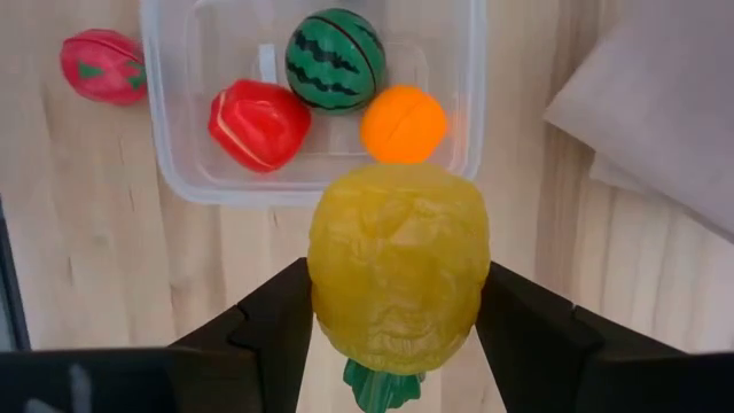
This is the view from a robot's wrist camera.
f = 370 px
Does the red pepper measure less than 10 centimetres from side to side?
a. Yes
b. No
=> a. Yes
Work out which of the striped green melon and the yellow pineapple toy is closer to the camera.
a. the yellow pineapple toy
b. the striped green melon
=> a. the yellow pineapple toy
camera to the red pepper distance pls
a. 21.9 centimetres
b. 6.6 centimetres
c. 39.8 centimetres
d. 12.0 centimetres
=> a. 21.9 centimetres
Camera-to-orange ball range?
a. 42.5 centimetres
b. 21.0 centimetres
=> b. 21.0 centimetres
